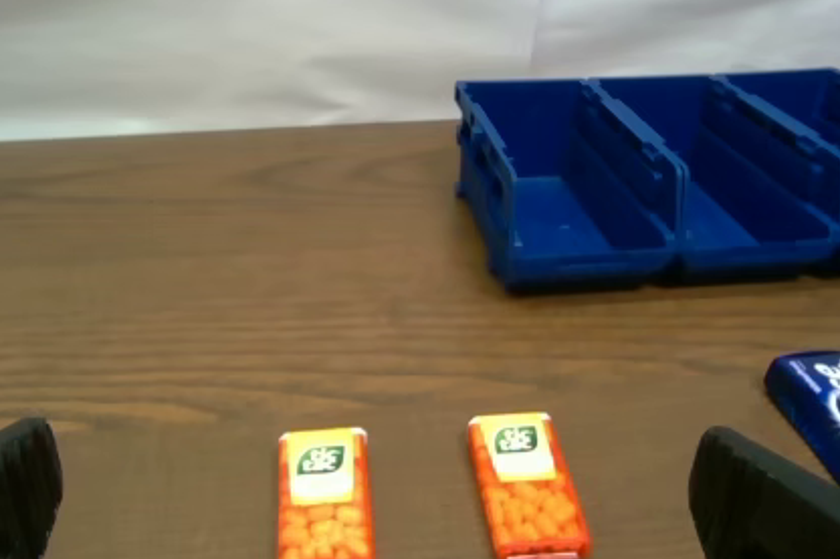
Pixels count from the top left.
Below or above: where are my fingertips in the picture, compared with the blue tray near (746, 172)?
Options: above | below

below

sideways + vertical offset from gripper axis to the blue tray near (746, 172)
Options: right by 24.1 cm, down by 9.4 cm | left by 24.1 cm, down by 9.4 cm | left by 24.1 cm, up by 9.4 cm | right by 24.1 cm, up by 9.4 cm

right by 24.1 cm, down by 9.4 cm

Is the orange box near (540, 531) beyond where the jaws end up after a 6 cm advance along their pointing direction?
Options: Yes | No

Yes

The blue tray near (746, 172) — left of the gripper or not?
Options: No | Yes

No

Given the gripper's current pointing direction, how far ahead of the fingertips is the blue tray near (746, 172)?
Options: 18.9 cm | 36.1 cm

36.1 cm

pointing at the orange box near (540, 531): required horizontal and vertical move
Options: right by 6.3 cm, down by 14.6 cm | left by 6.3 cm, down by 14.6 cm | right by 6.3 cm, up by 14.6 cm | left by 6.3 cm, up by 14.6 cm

right by 6.3 cm, down by 14.6 cm

